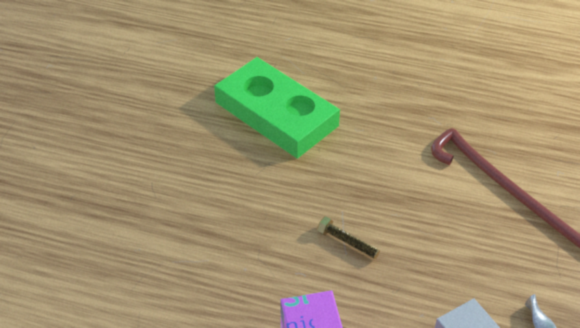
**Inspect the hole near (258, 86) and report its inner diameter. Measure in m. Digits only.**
0.019

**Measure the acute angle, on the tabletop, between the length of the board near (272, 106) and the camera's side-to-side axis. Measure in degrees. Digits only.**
43

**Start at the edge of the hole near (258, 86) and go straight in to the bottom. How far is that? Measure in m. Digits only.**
0.008

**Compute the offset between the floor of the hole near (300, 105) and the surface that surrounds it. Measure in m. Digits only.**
0.007

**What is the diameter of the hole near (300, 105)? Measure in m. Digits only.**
0.018

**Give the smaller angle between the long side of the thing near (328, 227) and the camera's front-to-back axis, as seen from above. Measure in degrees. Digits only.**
55

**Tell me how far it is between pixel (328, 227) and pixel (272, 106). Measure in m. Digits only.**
0.094

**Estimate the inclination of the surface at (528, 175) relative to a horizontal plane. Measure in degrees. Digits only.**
0

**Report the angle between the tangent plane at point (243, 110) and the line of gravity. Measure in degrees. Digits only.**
1

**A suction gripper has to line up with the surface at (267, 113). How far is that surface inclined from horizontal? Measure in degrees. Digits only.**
0

